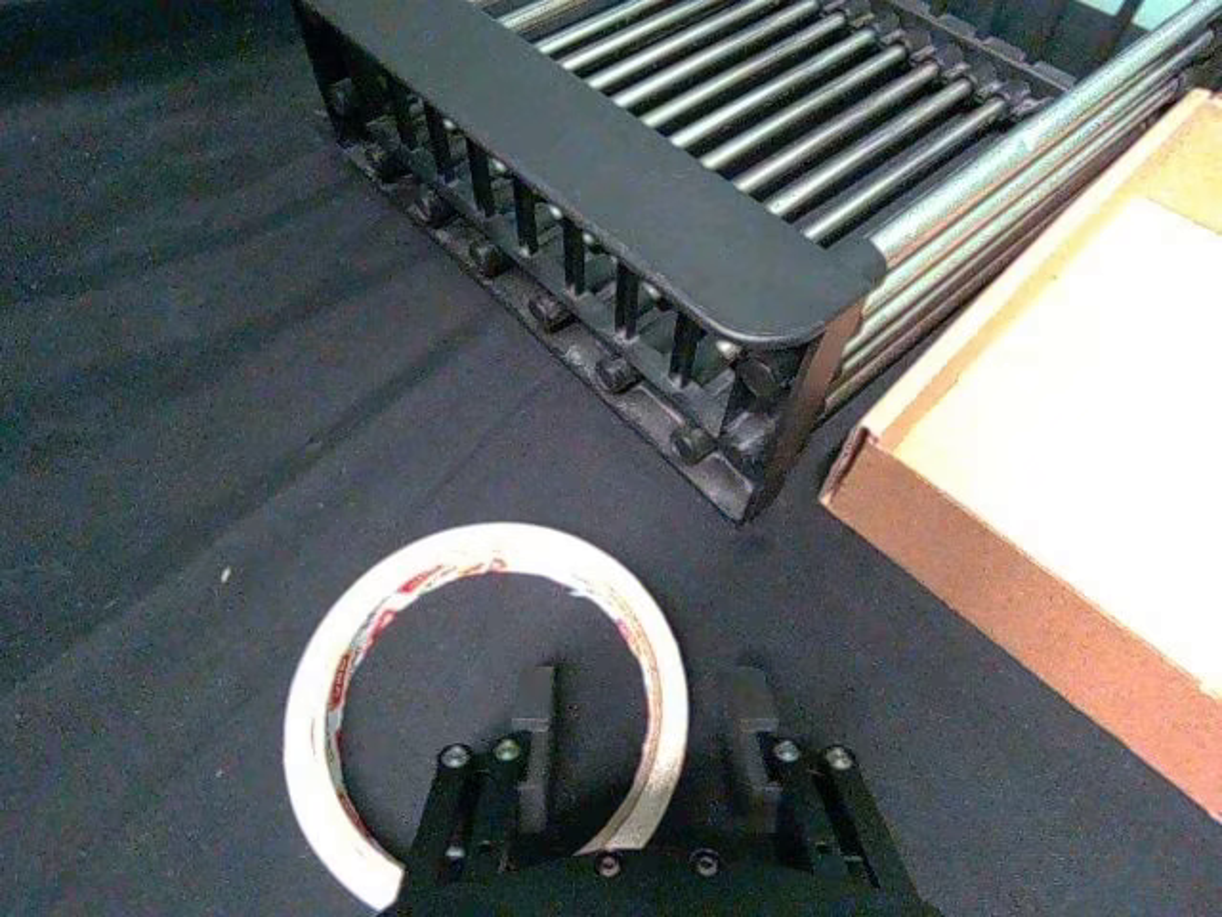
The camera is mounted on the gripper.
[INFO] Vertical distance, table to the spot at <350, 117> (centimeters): 1.7
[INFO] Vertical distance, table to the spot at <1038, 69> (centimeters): 2.4
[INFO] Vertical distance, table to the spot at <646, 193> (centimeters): 8.8
